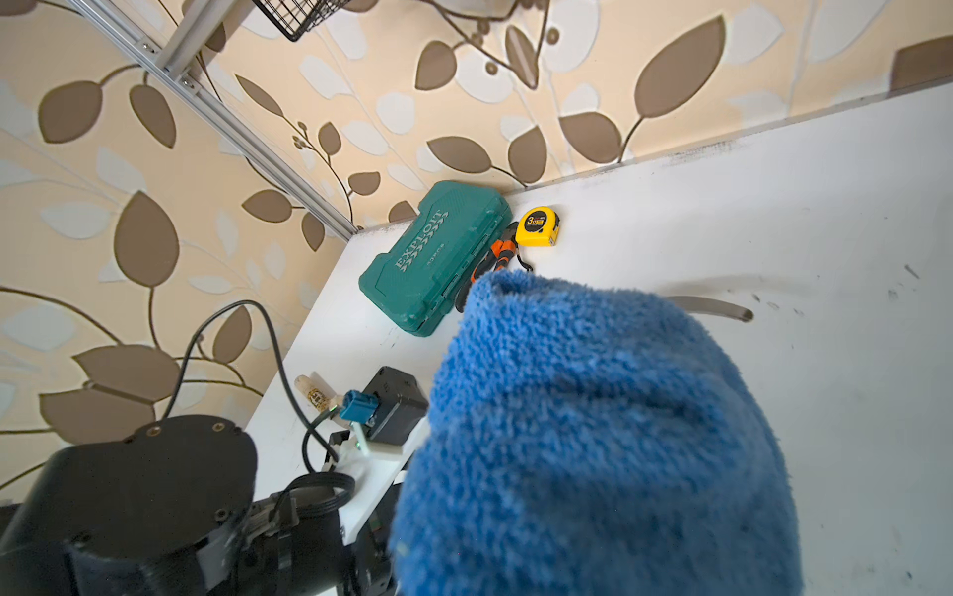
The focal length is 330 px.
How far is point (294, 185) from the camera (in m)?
0.757
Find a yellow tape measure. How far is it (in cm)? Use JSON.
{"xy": [537, 230], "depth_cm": 46.6}
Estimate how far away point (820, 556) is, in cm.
21.1
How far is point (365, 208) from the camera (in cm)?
77.4
